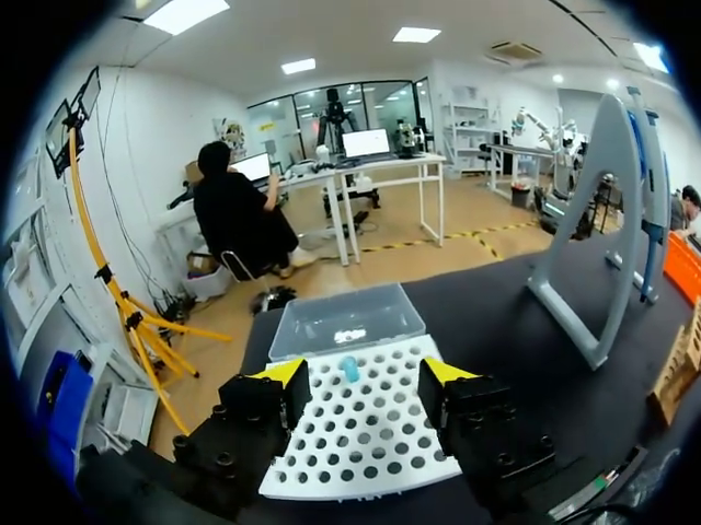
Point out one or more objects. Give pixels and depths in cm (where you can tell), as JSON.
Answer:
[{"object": "clear plastic box", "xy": [345, 319]}, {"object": "white perforated tip tray", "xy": [366, 436], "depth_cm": 11.4}]

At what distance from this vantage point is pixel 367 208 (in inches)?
114.40

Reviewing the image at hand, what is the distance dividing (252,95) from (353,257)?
16.800 feet

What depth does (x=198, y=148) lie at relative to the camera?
2.243m

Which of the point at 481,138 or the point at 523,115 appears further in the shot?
the point at 481,138

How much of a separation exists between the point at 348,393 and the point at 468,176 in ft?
15.020

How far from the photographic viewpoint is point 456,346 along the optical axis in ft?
0.742

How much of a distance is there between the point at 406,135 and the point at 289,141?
425.4 centimetres

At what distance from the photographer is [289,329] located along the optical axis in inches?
9.34

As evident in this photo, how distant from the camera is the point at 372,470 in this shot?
106 mm

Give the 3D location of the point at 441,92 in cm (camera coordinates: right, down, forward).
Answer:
(153.8, -350.4, 326.8)

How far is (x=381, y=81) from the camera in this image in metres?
4.097

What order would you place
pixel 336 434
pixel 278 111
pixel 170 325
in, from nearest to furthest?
pixel 336 434 → pixel 170 325 → pixel 278 111

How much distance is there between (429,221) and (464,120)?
3.023 metres

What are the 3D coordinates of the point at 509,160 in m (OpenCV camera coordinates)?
(3.171, -2.447, 3.817)

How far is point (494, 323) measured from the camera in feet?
0.787

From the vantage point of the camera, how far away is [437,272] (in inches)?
63.37

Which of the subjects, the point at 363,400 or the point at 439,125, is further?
the point at 439,125
